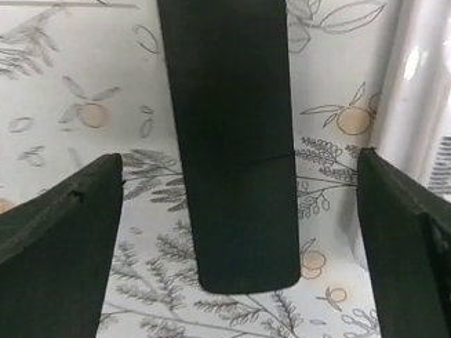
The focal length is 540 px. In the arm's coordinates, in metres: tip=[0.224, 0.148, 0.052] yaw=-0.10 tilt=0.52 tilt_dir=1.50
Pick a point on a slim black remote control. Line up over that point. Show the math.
Slim black remote control: pixel (219, 65)
Going straight down, the gripper lands at: (242, 121)
Error right in the picture ≈ -0.007 m
Error up in the picture ≈ 0.019 m
Picture right, in the arm's axes = (cos(yaw), sin(yaw)) = (cos(-0.10), sin(-0.10)) = (0.995, -0.100)
Picture up, in the arm's axes = (-sin(yaw), cos(yaw)) = (0.100, 0.995)
Move = error right × picture right + error up × picture up = -0.007 × (0.995, -0.100) + 0.019 × (0.100, 0.995) = (-0.005, 0.020) m
Target = tip + move = (0.224, 0.148) + (-0.005, 0.020) = (0.219, 0.168) m
Distance to move = √((-0.005)² + 0.020²) = 0.021 m
Lined up before moving (within 0.02 m)? 0.021 ≥ 0.02, so no
